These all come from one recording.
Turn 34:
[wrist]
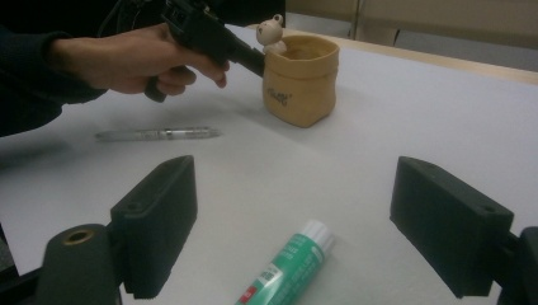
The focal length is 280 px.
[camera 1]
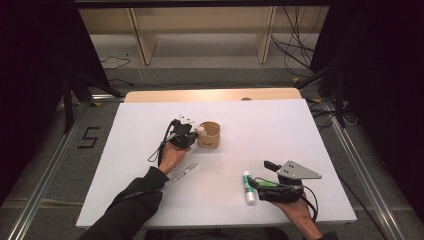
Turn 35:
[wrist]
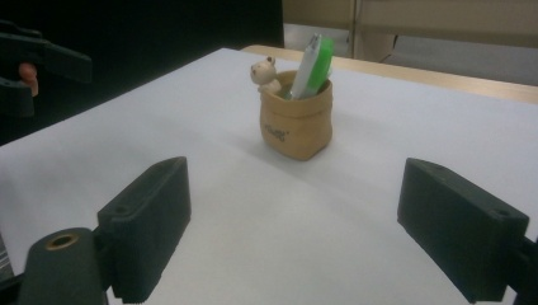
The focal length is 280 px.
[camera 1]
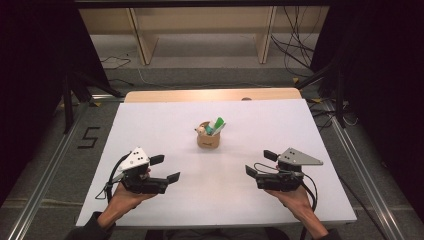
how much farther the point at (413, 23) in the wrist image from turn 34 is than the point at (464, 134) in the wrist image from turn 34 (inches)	47.6
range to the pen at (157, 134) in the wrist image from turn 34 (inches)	12.0
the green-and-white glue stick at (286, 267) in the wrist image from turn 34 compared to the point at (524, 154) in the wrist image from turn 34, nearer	green-and-white glue stick at (286, 267) in the wrist image from turn 34
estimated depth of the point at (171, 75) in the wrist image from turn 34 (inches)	11.1
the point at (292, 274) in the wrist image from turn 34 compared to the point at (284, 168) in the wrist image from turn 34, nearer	point at (292, 274) in the wrist image from turn 34
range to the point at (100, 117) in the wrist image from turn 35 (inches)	18.2
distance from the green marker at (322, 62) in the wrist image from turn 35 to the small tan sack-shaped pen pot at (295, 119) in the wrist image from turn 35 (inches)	2.4
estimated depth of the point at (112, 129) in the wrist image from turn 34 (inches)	13.1
